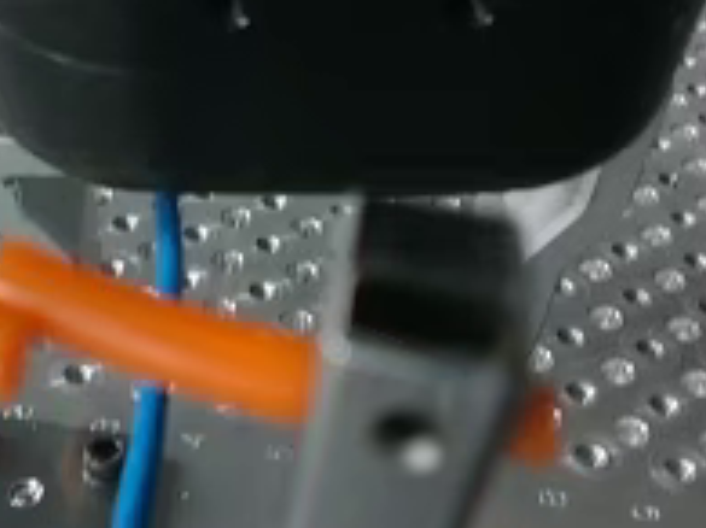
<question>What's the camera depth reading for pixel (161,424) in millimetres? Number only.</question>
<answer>240</answer>
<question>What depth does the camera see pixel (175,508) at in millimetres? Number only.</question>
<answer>230</answer>
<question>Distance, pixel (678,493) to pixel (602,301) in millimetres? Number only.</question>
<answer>64</answer>
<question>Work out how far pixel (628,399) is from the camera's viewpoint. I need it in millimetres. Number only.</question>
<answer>281</answer>
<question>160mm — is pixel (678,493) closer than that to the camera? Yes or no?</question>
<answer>no</answer>
